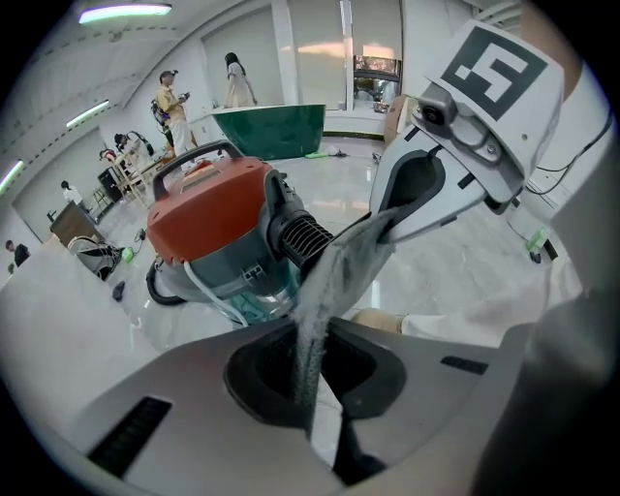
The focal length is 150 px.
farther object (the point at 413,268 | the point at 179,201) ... The point at 413,268
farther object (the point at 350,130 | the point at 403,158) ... The point at 350,130
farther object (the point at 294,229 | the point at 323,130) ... The point at 323,130
